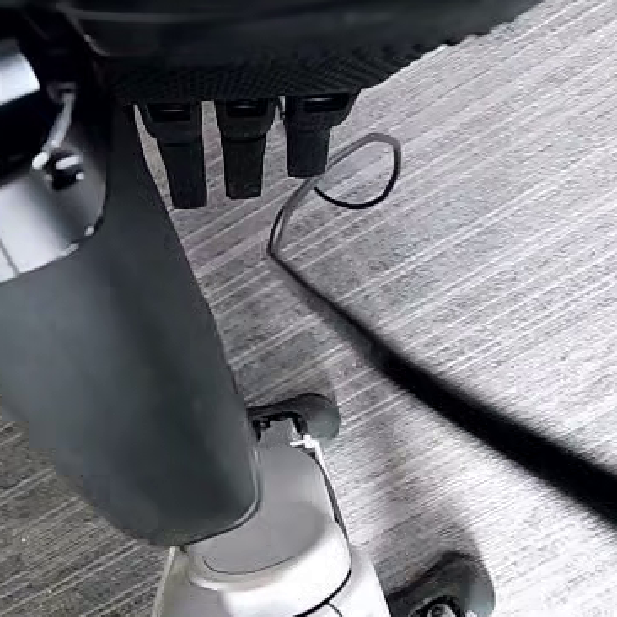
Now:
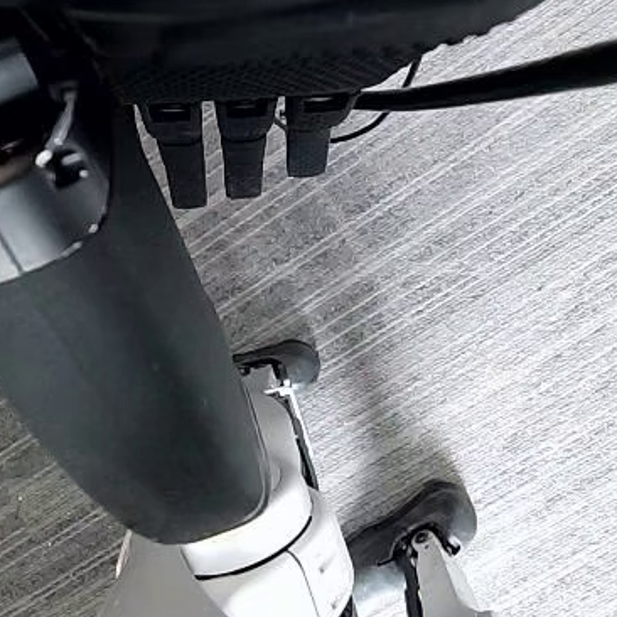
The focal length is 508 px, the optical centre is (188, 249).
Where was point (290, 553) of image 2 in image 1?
[332, 606]
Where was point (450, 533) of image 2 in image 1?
[467, 609]
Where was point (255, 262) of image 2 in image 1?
[278, 312]
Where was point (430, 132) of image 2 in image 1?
[455, 197]
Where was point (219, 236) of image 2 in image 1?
[243, 284]
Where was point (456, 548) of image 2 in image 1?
out of view
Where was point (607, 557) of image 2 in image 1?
out of view
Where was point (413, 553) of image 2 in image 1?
out of view
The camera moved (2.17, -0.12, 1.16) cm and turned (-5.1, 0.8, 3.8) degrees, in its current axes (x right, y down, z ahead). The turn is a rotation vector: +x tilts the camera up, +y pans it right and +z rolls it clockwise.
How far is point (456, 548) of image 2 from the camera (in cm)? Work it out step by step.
Same point in image 1: out of view, so can't triangulate
Estimated depth ≈ 54.0 cm
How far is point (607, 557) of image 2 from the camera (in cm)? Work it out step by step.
Same point in image 1: out of view, so can't triangulate
Estimated depth ≈ 53.0 cm
